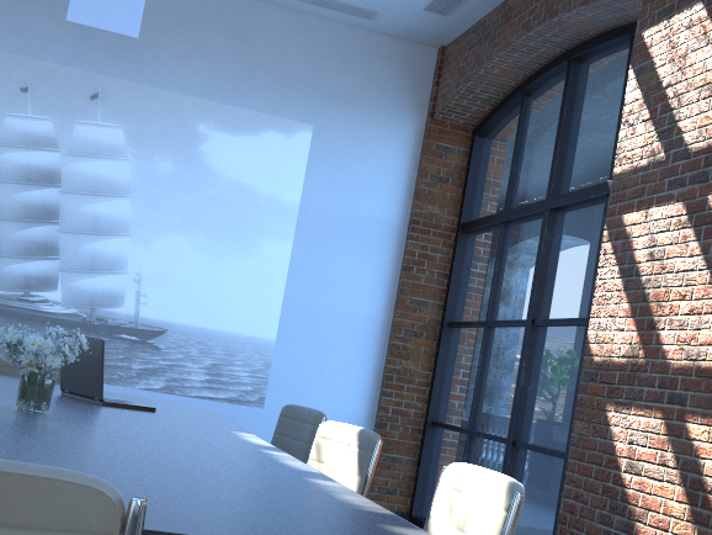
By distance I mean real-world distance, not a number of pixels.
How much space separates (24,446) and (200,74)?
658 centimetres

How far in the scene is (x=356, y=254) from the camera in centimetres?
911

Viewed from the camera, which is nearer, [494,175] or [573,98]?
[573,98]

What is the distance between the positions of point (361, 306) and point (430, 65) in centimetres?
214

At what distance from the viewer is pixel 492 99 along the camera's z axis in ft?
28.7

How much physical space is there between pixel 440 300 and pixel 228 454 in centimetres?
593

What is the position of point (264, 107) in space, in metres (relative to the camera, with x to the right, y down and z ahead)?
(-0.74, -1.29, 8.99)

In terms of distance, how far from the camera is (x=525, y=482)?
7.09 metres

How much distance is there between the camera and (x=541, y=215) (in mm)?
7724

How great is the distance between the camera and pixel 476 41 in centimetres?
849

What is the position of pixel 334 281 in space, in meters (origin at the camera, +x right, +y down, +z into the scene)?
(-0.18, 0.12, 9.04)

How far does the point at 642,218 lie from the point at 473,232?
12.6ft

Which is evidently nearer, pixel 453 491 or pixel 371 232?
pixel 453 491

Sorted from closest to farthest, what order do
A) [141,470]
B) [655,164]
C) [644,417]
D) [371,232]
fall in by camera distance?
[141,470], [644,417], [655,164], [371,232]

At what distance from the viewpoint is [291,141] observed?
9028 millimetres

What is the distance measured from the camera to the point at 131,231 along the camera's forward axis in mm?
8672

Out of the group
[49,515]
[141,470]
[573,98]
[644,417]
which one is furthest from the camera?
[573,98]

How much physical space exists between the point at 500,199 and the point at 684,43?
3.48 m

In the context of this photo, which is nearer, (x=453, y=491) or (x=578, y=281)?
(x=453, y=491)

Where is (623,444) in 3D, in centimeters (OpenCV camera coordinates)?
(124, 82, 496)

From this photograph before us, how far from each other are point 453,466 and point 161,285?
5.99m

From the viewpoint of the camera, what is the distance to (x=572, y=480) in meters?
5.39

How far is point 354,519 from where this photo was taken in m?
2.25
